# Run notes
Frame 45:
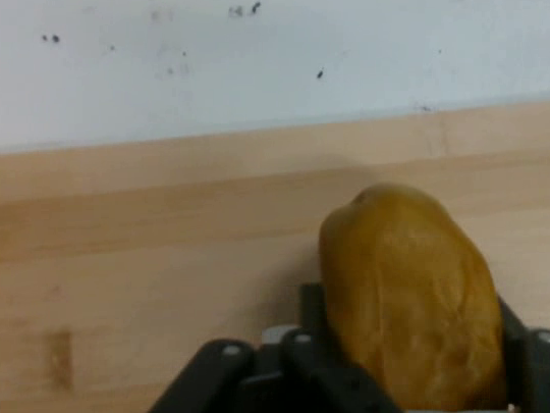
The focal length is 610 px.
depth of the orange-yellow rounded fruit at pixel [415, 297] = 137 mm.
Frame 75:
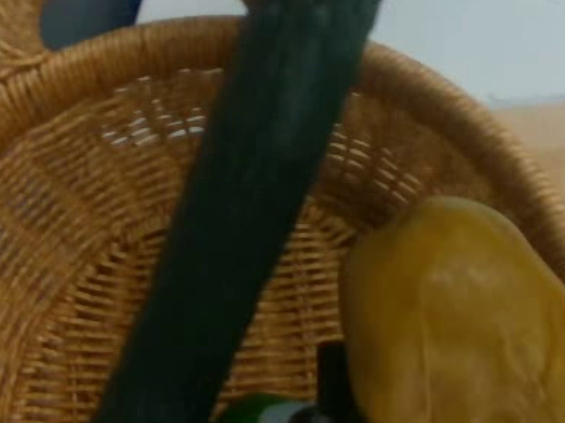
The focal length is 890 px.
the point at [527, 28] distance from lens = 387 mm.
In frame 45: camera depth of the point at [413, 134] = 226 mm.
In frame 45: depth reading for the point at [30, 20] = 272 mm.
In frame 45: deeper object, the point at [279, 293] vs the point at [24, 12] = The point at [24, 12].
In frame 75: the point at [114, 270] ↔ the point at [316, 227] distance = 80 mm.
